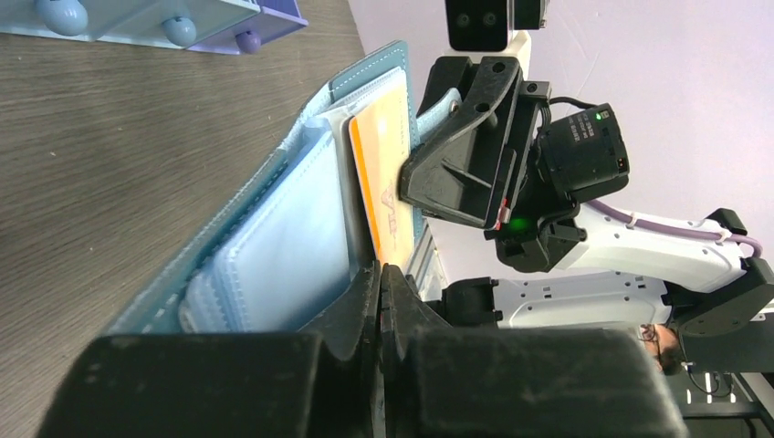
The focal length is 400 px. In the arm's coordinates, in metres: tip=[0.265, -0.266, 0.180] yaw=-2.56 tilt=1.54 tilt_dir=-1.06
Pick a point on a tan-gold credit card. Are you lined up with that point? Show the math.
Tan-gold credit card: at (380, 123)
Spot straight below the gripper: (98, 332)
Offset right in the picture ≈ -0.031 m (measured in the arm's xy plane; from this camera angle, the point appears right of the landing spot)
Offset up in the picture ≈ 0.041 m
Picture right, in the arm's axes = (cos(yaw), sin(yaw)) = (cos(-2.56), sin(-2.56)) = (-0.836, -0.549)
Picture up, in the arm's axes = (-sin(yaw), cos(yaw)) = (0.549, -0.836)
Move = offset right · picture right + offset up · picture up = -0.031 · (-0.836, -0.549) + 0.041 · (0.549, -0.836) = (0.048, -0.017) m
Goal = tip + move = (0.265, -0.266) + (0.048, -0.017) = (0.313, -0.283) m
Length of the move = √(0.048² + (-0.017)²) = 0.051 m
Lined up (within 0.02 m)? 0.051 ≥ 0.02, so no
